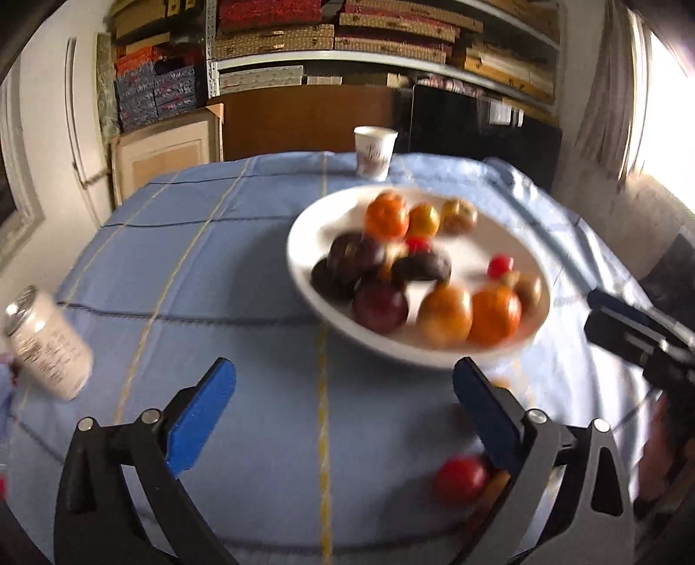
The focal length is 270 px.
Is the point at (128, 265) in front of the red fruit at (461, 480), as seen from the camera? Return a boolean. false
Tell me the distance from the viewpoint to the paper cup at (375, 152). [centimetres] I'd estimate 39.2 centimetres.
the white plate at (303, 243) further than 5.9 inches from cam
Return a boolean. true
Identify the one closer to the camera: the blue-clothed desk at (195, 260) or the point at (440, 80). The blue-clothed desk at (195, 260) is the nearer one.
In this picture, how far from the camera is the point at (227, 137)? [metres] Close to 1.011 metres.
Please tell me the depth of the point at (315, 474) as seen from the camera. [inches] Close to 5.0 inches.
